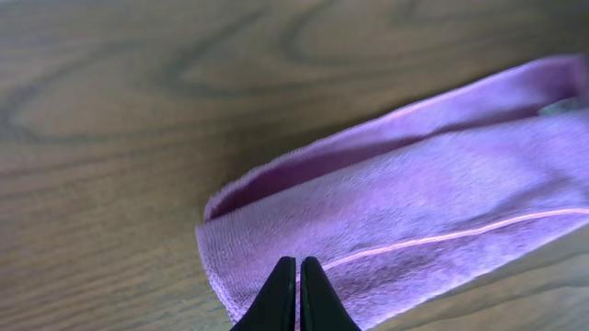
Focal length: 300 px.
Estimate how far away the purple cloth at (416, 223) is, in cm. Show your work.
Physical span ≈ 12.1 cm
Endpoints: (376, 120), (444, 292)
Apparent span = √((444 − 376)² + (292 − 120)²) = 185 px
Distance = focal length × physical span / apparent span = 300 × 12.1 / 185 = 19.6 cm
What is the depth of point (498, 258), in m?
0.192
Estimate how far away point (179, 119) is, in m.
0.211
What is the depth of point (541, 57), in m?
0.252
